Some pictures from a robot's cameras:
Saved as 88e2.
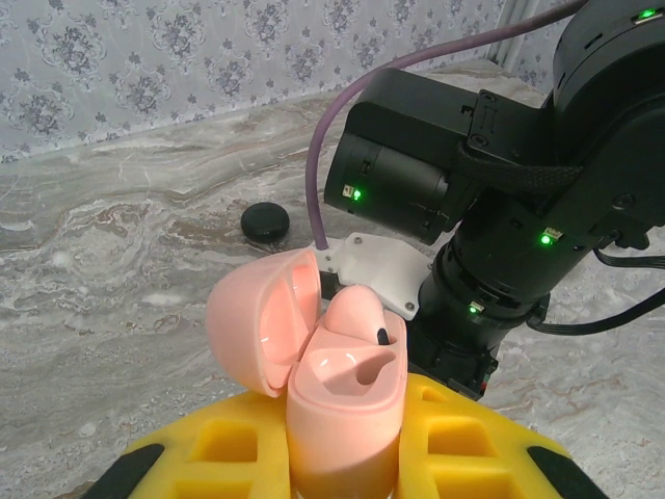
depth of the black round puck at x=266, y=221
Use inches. 16.1
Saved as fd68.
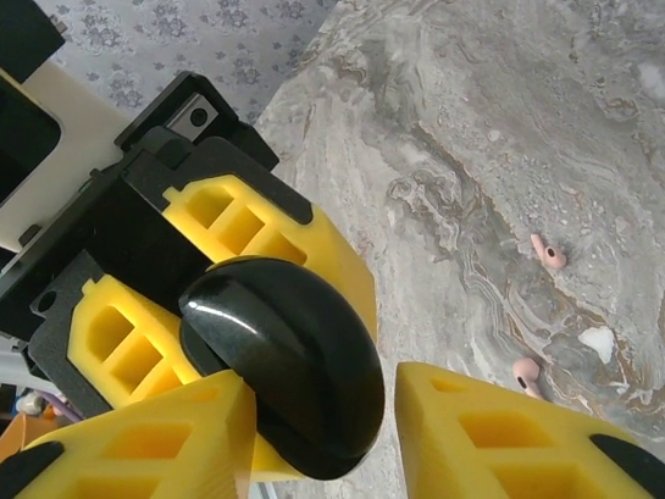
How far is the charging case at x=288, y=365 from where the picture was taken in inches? 3.2
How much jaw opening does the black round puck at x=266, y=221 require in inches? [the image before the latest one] 1.9
